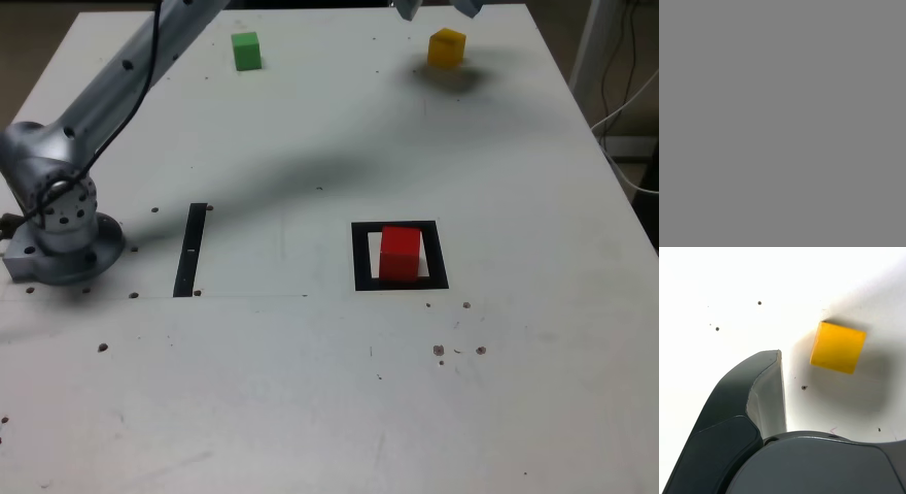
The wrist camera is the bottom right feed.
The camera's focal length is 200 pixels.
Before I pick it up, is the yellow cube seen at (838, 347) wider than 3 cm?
Yes
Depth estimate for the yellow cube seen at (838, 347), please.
18.5 cm
